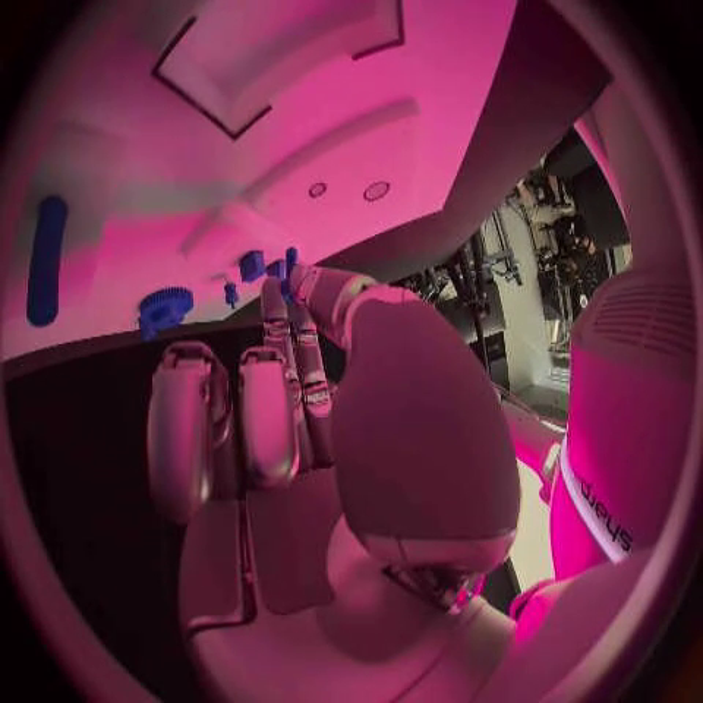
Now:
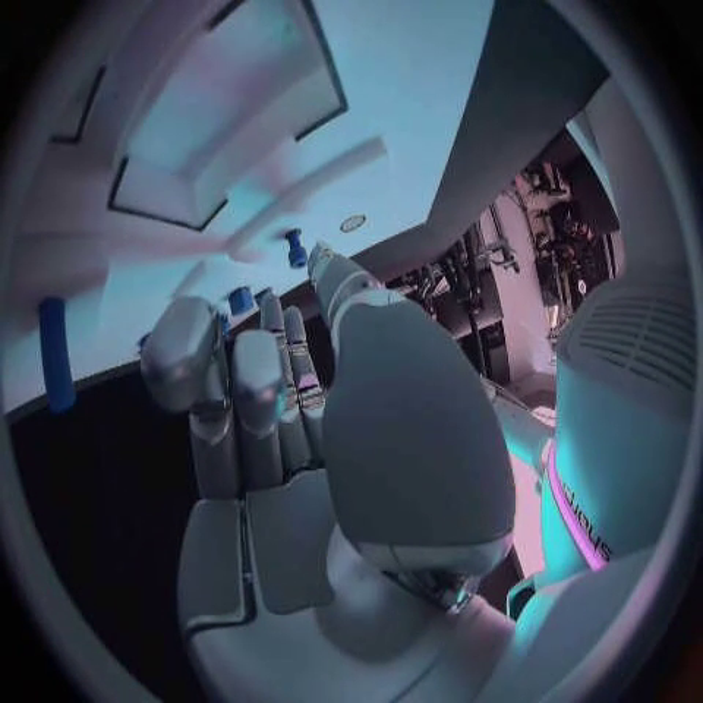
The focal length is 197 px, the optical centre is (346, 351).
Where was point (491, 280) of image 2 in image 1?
[494, 290]
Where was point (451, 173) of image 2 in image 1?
[472, 156]
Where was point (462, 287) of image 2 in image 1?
[468, 291]
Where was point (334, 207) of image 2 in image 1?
[363, 166]
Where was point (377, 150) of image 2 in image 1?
[412, 110]
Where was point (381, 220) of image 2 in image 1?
[402, 195]
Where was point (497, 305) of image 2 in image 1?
[500, 315]
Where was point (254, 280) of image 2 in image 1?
[269, 243]
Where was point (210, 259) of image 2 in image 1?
[228, 204]
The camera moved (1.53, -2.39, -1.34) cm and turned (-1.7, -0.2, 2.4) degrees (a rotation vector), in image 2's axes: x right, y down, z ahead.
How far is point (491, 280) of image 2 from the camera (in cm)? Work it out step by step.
In image 1: (494, 290)
Lens distortion: too large to triangulate
Depth by eye ≈ 139.9 cm
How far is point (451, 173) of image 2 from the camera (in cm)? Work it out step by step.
In image 1: (472, 156)
Lens distortion: too large to triangulate
Depth by eye ≈ 12.9 cm
